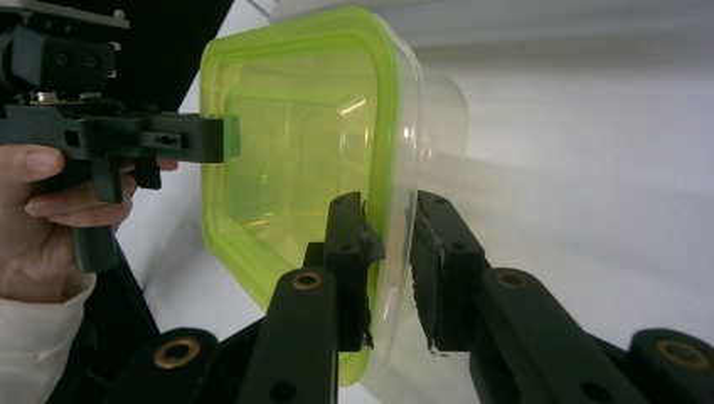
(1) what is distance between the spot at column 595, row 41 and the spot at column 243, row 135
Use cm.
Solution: Estimated: 16.6 centimetres.
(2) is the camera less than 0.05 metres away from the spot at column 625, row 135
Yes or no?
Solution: No.
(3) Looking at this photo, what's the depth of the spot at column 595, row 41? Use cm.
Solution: The depth is 14.4 centimetres.
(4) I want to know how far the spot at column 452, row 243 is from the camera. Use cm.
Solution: Maybe 7.4 centimetres.
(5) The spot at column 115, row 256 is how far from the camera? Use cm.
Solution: 24.9 centimetres, roughly.
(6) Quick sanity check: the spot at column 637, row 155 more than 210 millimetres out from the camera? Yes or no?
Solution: No.
